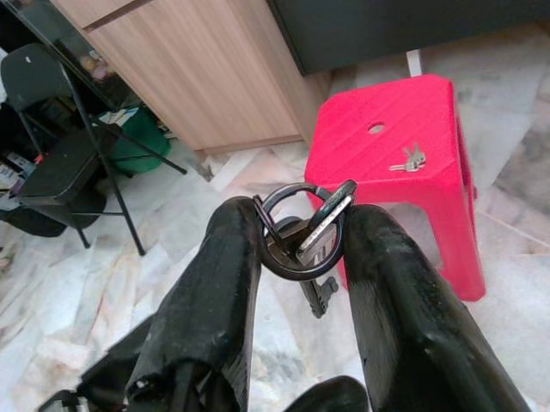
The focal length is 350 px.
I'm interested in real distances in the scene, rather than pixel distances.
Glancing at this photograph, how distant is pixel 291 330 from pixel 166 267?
63.3 cm

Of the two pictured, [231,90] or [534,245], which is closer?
[534,245]

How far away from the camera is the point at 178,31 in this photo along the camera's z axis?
42.20 inches

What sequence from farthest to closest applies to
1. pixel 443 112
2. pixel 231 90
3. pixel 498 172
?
pixel 231 90, pixel 498 172, pixel 443 112

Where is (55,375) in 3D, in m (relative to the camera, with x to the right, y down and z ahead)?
(-0.847, 0.678, 1.357)

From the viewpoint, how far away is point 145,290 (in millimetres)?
1385

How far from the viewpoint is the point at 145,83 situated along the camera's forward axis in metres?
1.32

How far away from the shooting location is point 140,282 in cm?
142.4

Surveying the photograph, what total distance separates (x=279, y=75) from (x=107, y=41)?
1.970 ft

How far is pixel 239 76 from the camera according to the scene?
116.8cm

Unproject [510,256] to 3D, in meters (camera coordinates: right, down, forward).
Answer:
(0.597, 0.134, 0.860)

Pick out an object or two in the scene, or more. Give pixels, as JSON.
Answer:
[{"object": "black chair", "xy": [60, 163]}]

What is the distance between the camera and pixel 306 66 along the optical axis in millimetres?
1265

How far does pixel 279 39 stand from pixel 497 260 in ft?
3.07

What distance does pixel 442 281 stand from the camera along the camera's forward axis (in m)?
0.06

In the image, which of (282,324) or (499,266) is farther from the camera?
(282,324)

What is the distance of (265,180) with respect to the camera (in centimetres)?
141.3

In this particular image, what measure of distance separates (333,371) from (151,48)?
1.14 m
